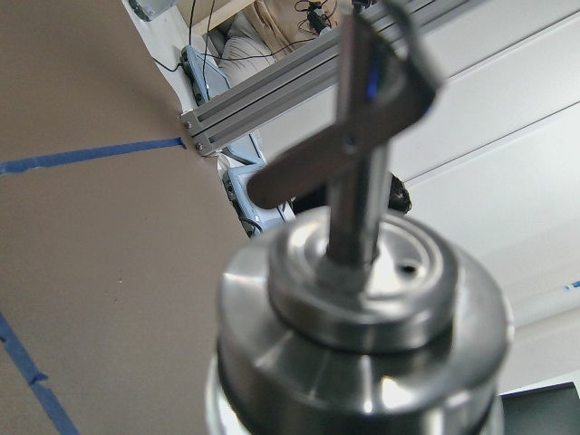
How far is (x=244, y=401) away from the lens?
0.395 feet

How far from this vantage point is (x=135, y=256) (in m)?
0.38

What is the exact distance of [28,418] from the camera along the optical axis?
0.23m

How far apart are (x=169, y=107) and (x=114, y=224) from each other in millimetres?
256

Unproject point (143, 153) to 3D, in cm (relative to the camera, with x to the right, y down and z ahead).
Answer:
(-16.4, -7.0, 46.7)

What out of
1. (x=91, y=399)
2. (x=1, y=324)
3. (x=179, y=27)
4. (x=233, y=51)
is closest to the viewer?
(x=1, y=324)

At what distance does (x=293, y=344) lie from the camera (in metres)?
0.12

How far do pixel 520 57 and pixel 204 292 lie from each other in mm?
2384

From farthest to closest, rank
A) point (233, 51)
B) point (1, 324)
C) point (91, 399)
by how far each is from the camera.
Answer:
1. point (233, 51)
2. point (91, 399)
3. point (1, 324)

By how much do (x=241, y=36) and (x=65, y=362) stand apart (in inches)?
57.97

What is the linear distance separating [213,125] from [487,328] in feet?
1.67

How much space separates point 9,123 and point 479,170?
2.46 m

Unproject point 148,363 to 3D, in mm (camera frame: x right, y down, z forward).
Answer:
(-114, 118, 335)

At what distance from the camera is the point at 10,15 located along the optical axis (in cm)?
36.7

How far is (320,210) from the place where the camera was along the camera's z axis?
15.3 centimetres

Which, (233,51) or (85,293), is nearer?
(85,293)

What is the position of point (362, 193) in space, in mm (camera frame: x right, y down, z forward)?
(20, -6, 119)

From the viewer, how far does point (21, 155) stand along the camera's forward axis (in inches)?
12.22

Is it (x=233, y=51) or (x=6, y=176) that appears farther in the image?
(x=233, y=51)

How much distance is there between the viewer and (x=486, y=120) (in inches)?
91.46

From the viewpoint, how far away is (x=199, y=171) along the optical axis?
0.58 metres

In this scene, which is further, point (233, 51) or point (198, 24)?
point (233, 51)

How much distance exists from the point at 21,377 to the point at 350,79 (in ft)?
0.82
